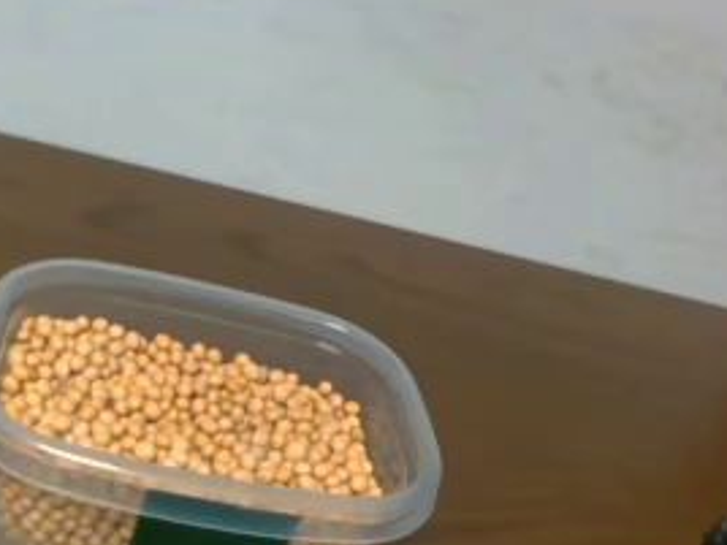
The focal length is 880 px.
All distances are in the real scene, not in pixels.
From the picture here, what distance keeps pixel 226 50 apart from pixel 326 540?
0.400m

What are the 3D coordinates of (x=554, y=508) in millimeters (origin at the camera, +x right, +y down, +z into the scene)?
(87, 109, 417)

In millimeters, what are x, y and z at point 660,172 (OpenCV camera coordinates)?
(217, -73, 696)

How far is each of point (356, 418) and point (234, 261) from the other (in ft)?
0.702

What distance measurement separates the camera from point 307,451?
0.303 meters

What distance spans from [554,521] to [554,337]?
0.667ft

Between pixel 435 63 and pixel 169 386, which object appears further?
pixel 435 63

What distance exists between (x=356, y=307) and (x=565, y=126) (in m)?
0.231

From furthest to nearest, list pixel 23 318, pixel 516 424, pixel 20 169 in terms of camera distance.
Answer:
pixel 20 169 → pixel 516 424 → pixel 23 318

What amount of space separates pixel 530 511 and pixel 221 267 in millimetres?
224

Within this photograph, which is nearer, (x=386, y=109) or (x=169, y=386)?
(x=169, y=386)

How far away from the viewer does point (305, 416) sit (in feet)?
1.058

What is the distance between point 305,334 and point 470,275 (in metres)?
0.302

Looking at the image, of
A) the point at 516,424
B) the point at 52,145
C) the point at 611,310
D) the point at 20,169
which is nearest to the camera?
the point at 516,424

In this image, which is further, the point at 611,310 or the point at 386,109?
the point at 611,310

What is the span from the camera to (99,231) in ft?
1.659

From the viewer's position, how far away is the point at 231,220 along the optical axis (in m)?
0.576

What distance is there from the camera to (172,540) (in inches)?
10.22

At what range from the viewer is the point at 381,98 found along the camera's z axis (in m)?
0.619

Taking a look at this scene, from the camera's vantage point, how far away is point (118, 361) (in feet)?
1.008

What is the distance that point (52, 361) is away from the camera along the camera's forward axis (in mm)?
294

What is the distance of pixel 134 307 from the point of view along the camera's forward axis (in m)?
0.328

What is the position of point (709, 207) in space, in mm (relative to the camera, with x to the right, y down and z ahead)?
(261, -49, 721)
